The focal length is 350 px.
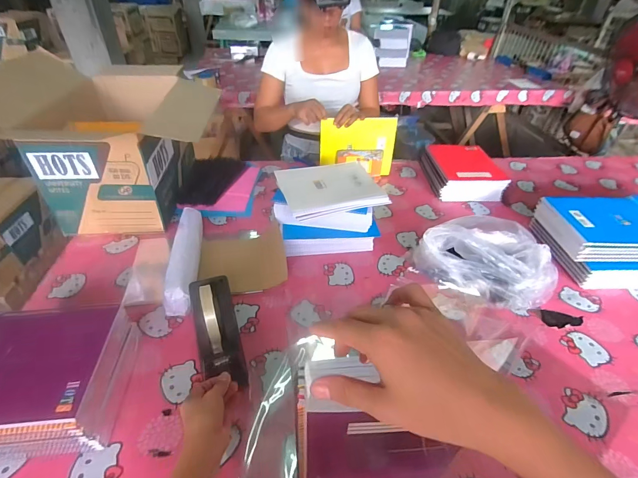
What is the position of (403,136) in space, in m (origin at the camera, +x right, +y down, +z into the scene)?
(0.651, -0.792, 2.667)

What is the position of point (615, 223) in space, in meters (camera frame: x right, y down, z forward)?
(0.778, -0.041, 0.905)

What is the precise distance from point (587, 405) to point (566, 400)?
0.034 meters

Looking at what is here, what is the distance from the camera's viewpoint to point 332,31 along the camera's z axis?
1.192 metres

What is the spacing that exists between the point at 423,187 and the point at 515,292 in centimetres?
54.6

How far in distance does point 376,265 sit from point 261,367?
1.299 feet

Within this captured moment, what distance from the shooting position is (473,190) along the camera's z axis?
115.1 cm

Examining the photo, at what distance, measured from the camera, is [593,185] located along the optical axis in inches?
51.17

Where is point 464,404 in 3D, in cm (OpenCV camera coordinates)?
(9.1, 10.3, 21.6)

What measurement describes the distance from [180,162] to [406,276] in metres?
0.793

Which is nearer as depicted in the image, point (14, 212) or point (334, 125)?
point (334, 125)

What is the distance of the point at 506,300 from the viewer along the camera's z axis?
30.20 inches

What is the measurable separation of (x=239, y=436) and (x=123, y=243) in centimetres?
63.7

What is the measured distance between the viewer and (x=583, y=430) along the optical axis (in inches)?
23.61

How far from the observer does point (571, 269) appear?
891 millimetres

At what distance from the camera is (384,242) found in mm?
983

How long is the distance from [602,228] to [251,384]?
3.091 ft

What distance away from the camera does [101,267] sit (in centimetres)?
89.6

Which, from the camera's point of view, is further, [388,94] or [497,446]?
[388,94]

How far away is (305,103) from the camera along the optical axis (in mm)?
1119

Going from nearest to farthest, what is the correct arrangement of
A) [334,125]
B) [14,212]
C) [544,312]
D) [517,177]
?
1. [544,312]
2. [334,125]
3. [517,177]
4. [14,212]

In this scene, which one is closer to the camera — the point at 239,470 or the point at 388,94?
the point at 239,470

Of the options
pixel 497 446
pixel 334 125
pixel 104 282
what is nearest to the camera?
pixel 497 446
